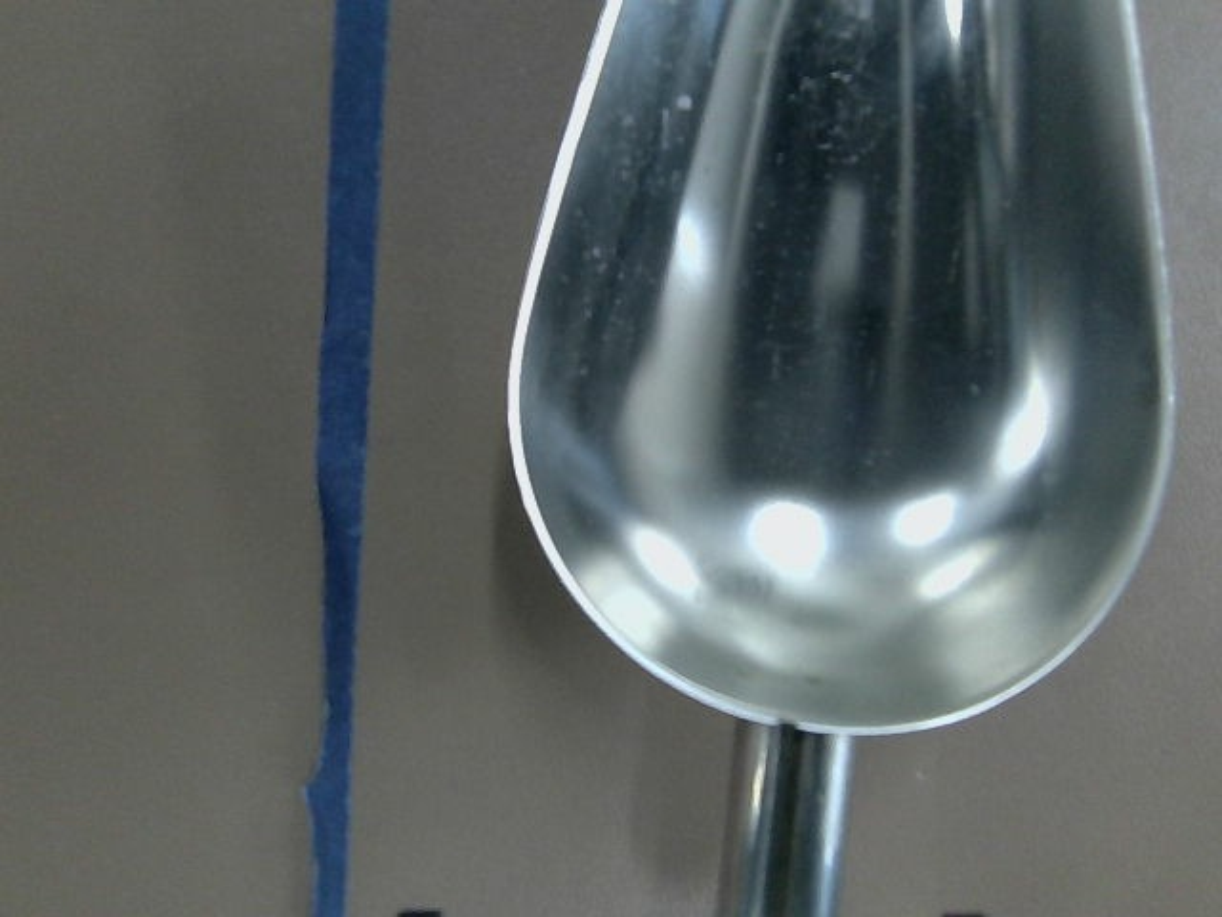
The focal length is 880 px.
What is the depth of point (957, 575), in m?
0.15
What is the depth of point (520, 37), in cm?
16.2
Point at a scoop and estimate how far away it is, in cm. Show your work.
Pixel: (842, 367)
Opposite edges: (514, 457), (1167, 457)
Size in the image = 1167 − 514 = 653 px
Physical size ≈ 12.2 cm
Distance from the camera = focal length × physical size / size in the image = 880 × 12.2 / 653 = 16.4 cm
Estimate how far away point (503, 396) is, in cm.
17.2
